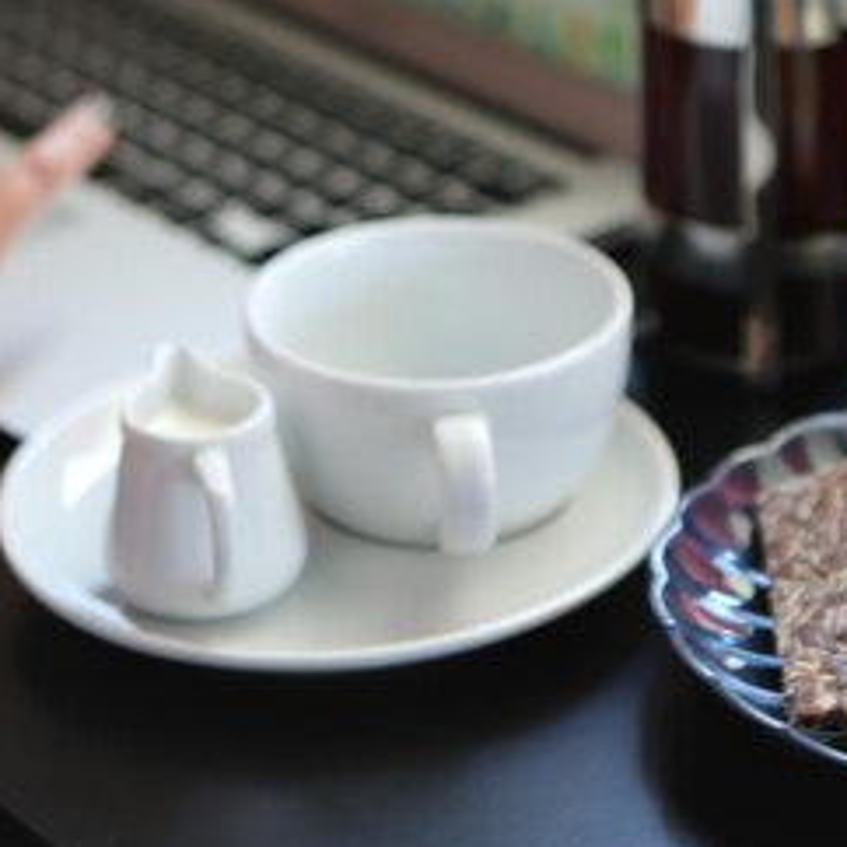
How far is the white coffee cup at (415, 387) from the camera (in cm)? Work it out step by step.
Endpoints: (244, 331), (633, 331)
Real size ≈ 12.3 cm
Size in pixels = 633 − 244 = 389 px
Focal length ≈ 2690 px
Distance from the camera = focal length × real size ÷ size in pixels = 2690 × 12.3 ÷ 389 = 85.1 cm
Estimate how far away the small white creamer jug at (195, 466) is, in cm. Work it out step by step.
Endpoints: (188, 347), (188, 620)
Real size ≈ 8.1 cm
Size in pixels = 620 − 347 = 273 px
Distance from the camera = focal length × real size ÷ size in pixels = 2690 × 8.1 ÷ 273 = 79.8 cm
